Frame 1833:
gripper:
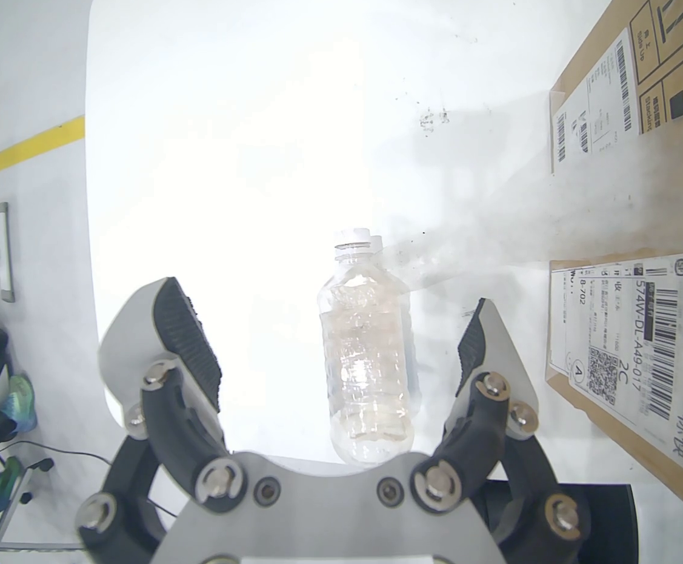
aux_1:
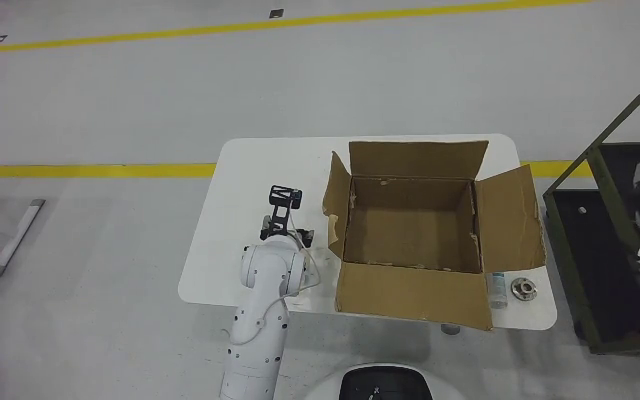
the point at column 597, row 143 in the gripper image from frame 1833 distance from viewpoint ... 16.3 centimeters
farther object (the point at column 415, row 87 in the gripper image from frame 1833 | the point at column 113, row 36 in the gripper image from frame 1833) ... The point at column 113, row 36 in the gripper image from frame 1833
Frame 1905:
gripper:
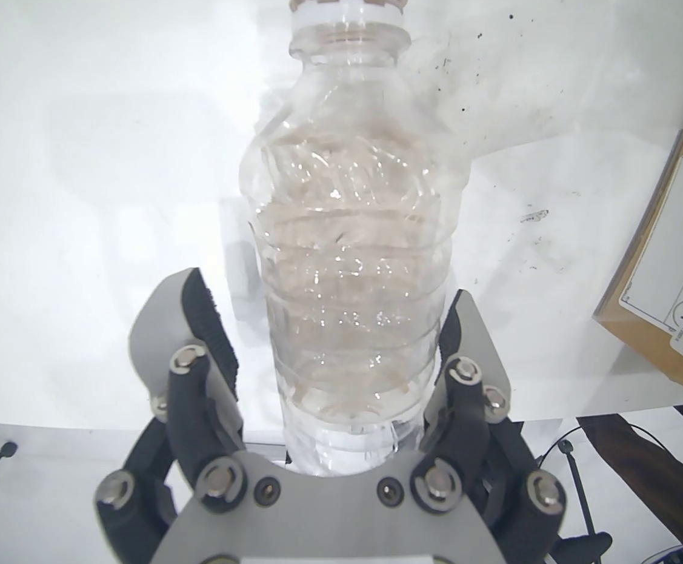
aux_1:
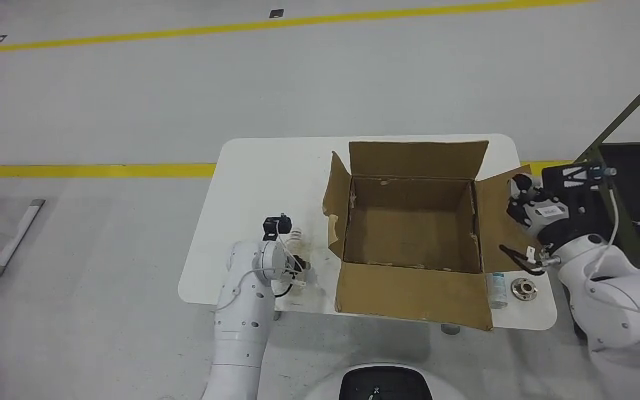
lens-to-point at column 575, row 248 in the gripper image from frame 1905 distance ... 14.4 centimeters
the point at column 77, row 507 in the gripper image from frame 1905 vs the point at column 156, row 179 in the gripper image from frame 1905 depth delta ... 111.4 centimeters
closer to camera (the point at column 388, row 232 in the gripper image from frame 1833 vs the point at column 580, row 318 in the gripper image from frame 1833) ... The point at column 580, row 318 in the gripper image from frame 1833
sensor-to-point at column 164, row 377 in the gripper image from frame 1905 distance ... 8.0 centimeters
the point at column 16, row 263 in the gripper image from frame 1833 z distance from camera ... 121.7 centimeters
